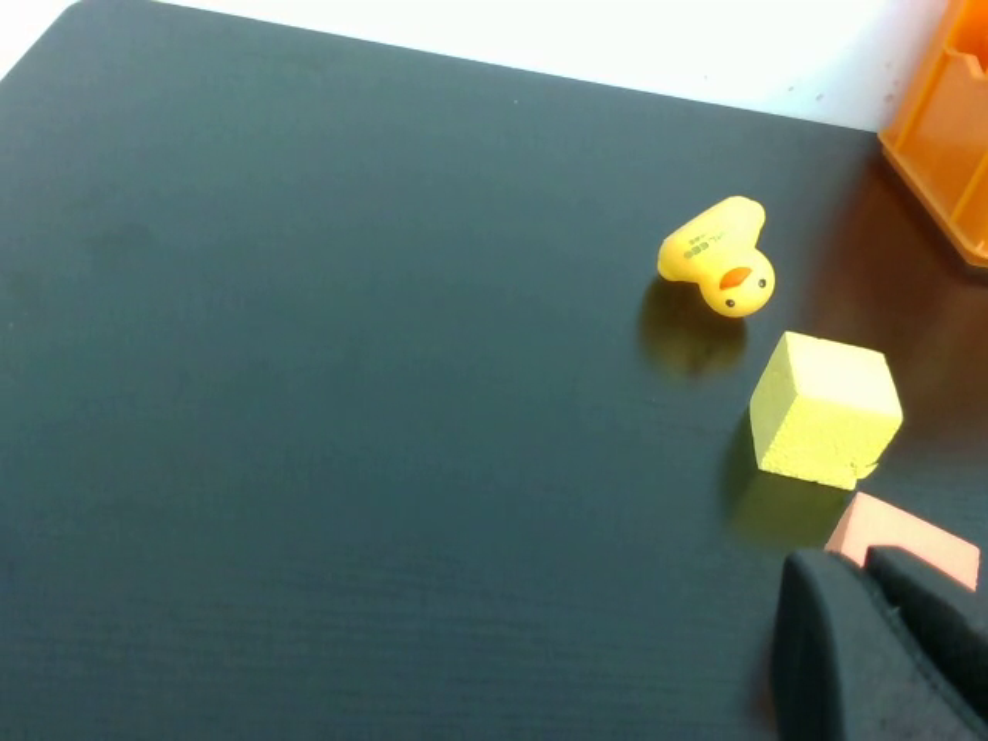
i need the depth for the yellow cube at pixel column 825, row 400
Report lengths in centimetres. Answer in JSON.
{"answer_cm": 30.7}
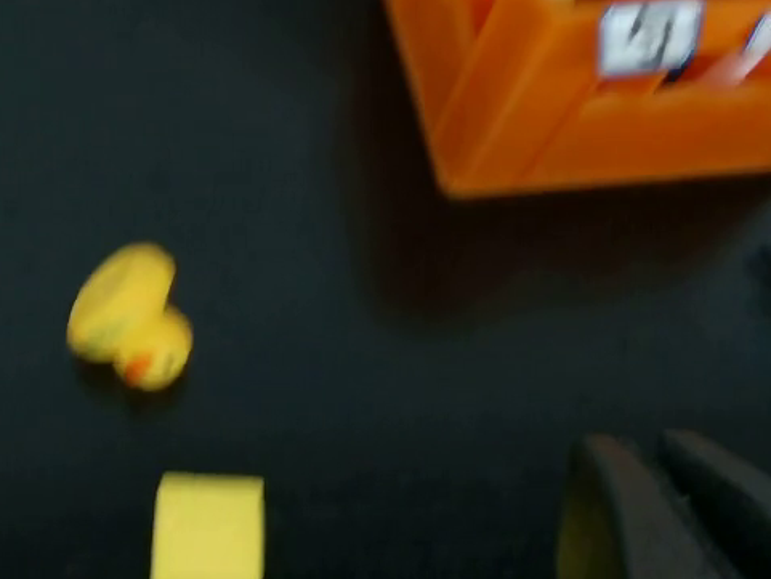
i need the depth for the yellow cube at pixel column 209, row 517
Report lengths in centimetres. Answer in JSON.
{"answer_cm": 33.9}
